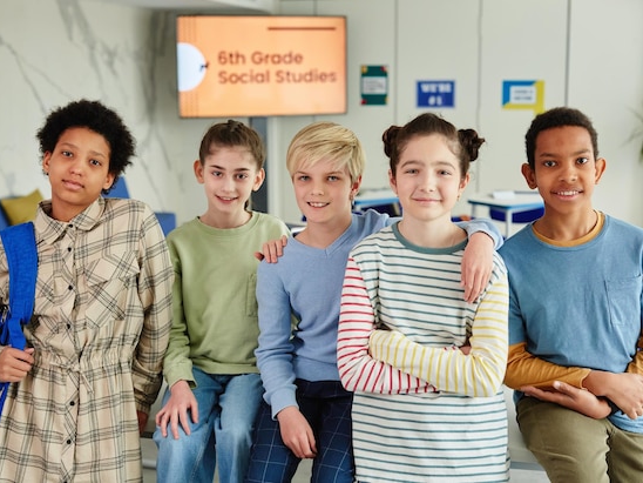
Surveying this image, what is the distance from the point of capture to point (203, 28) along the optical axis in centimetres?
724

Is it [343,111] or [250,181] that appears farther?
[343,111]

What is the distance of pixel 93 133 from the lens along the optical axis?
2.15 meters

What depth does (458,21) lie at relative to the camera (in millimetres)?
7918

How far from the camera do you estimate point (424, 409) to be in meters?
1.80

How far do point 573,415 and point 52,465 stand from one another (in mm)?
1280

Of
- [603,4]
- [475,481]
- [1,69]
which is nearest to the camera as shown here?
[475,481]

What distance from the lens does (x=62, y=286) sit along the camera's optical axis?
2083 millimetres

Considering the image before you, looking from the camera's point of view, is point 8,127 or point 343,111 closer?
point 8,127

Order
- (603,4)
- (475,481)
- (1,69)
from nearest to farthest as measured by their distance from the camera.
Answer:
(475,481) → (1,69) → (603,4)

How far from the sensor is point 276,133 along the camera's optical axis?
8.33m

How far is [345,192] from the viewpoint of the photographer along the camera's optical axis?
2.09 metres

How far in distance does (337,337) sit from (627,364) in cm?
72

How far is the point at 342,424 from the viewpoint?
1.98 metres

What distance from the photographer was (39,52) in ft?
19.1

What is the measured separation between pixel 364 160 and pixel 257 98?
561 cm

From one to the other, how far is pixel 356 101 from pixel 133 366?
6336 mm

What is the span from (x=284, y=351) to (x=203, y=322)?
0.94 ft

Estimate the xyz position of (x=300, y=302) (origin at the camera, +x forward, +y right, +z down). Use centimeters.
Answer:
(208, -5, 15)

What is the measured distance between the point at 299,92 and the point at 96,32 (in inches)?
77.2

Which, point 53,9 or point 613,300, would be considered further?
point 53,9

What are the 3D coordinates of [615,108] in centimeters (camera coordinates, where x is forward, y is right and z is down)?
(773, 279, -126)

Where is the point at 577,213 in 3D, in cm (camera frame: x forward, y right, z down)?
(204, 64, -7)
